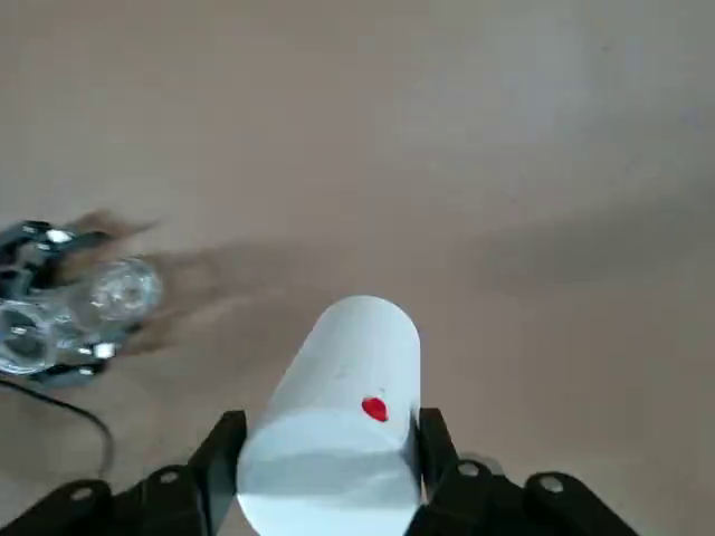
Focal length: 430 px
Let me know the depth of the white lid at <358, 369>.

15.3cm.

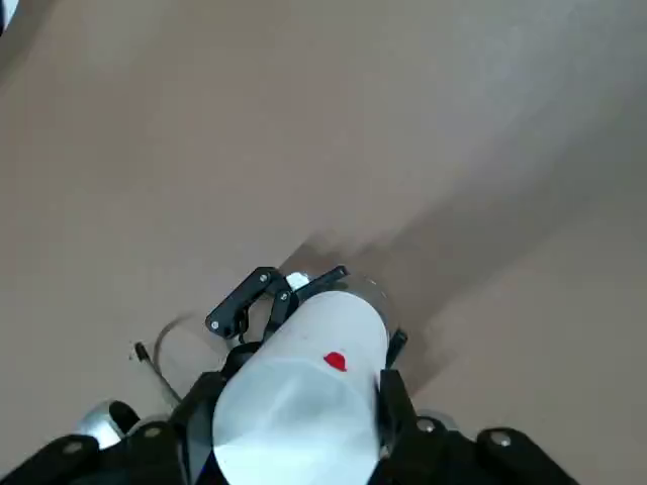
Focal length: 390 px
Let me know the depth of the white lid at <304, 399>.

12.6cm.

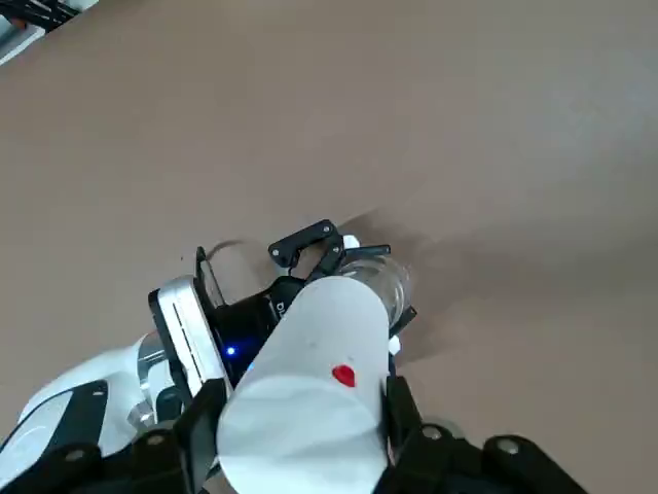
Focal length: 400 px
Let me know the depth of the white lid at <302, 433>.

12.2cm.

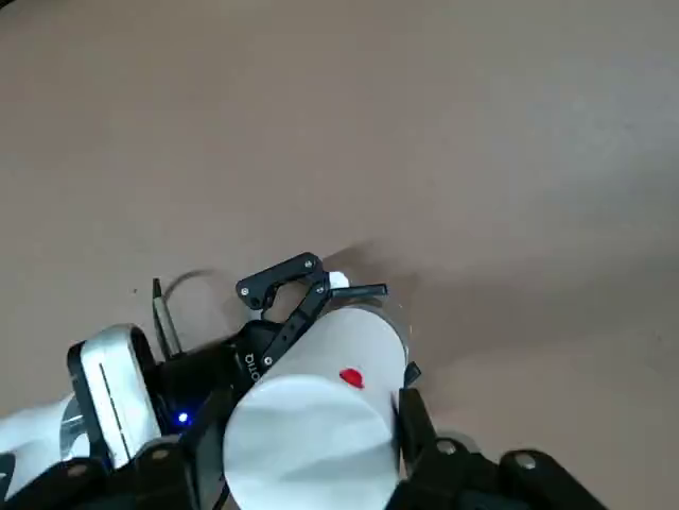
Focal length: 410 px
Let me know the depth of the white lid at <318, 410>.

12.5cm.

